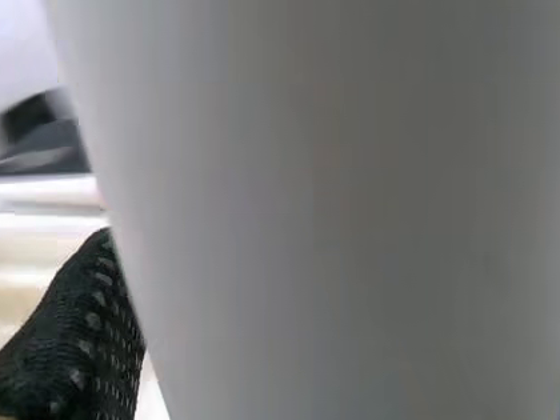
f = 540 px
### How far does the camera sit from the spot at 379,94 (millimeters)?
Around 46 millimeters.

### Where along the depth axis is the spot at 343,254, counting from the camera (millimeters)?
Around 51 millimeters.

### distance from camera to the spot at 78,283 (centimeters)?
Around 6.7 centimeters.

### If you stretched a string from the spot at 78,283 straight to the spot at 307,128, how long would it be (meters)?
Around 0.039 meters.

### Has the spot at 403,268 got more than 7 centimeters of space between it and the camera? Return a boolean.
False

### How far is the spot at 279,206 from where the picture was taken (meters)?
Around 0.050 meters.

